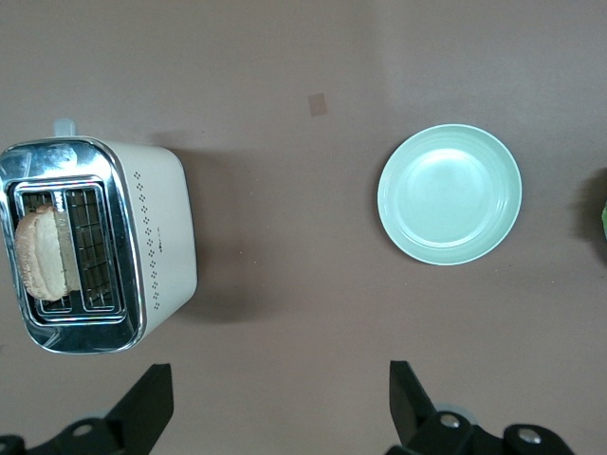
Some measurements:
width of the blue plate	8 inches.
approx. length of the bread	4 inches.
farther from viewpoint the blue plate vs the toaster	The blue plate.
